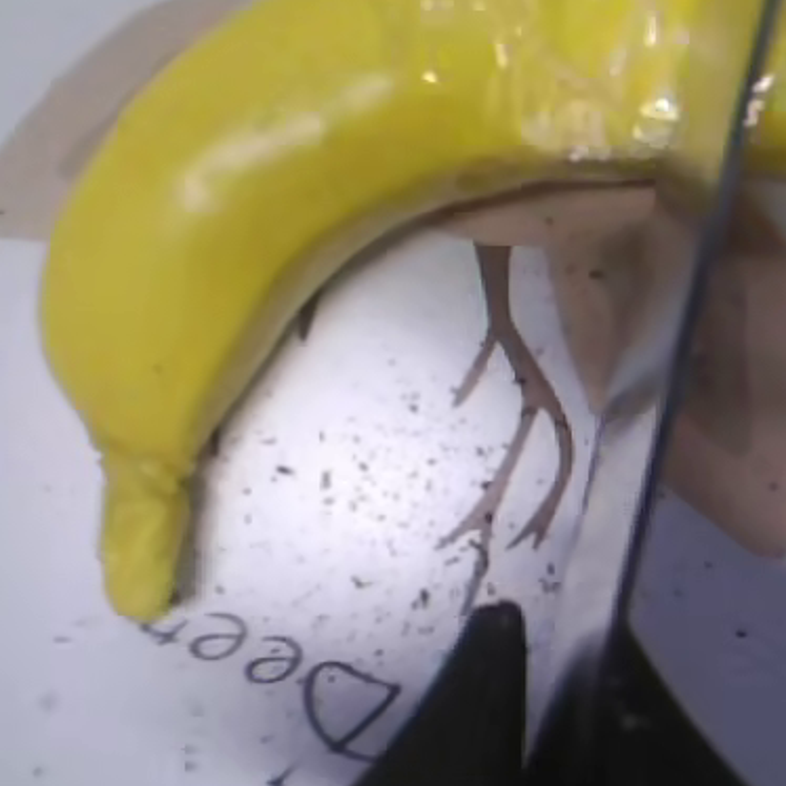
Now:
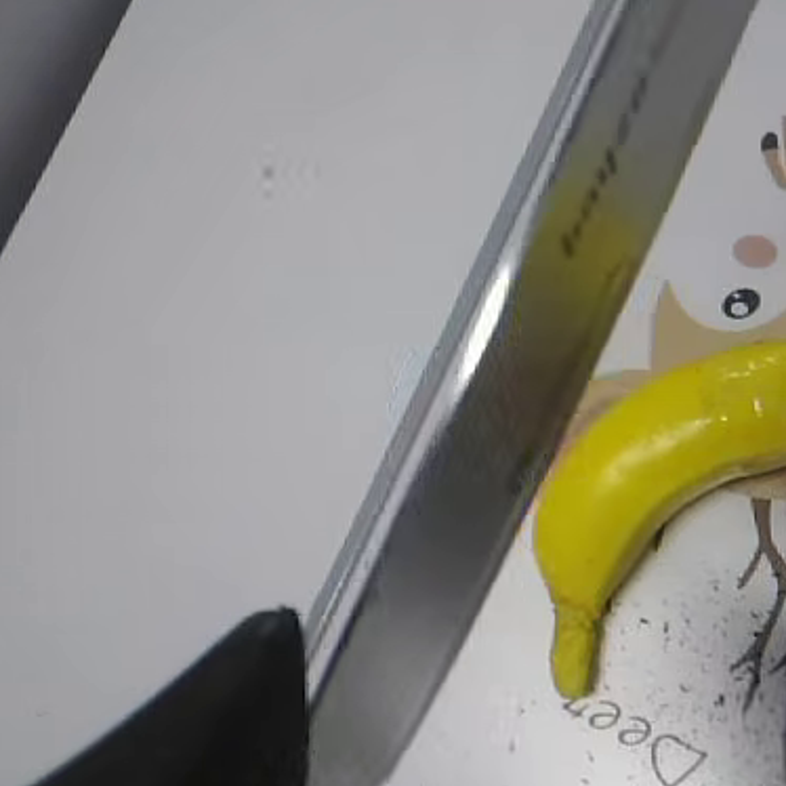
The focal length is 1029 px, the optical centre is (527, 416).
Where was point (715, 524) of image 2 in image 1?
[414, 292]
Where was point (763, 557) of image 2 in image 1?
[497, 352]
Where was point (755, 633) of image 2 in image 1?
[482, 483]
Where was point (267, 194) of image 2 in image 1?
out of view
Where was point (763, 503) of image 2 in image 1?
[498, 253]
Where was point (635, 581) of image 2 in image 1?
[268, 398]
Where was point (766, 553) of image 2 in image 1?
[501, 344]
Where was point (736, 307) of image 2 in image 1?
out of view
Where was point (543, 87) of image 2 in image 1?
out of view
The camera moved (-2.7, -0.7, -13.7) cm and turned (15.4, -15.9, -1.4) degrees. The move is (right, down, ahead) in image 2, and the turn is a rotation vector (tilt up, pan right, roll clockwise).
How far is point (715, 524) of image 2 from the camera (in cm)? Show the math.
Same point in image 1: (414, 292)
Lens distortion: small
With the camera's turn undone = (414, 292) rotated by (-15.4, 15.9, 1.4) degrees = (703, 573)
Disparity in y = 573 - 524 = 49 px
Pixels from centre = 573 - 416 = 157 px
Depth = (focal length * move down - pixels from centre * move ahead) / disparity = (1029 * (-0.7) - 157 * (-13.7)) / 49 = (-720.3 - (-2150.9)) / 49 = 1430.6 / 49 = 29.2 cm
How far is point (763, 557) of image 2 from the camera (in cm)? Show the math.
Same point in image 1: (497, 352)
Lens distortion: small
With the camera's turn undone = (497, 352) rotated by (-15.4, 15.9, 1.4) degrees = (790, 639)
Disparity in y = 639 - 557 = 82 px
Pixels from centre = 639 - 416 = 223 px
Depth = (focal length * move down - pixels from centre * move ahead) / disparity = (1029 * (-0.7) - 223 * (-13.7)) / 82 = (-720.3 - (-3055.1)) / 82 = 2334.8 / 82 = 28.5 cm
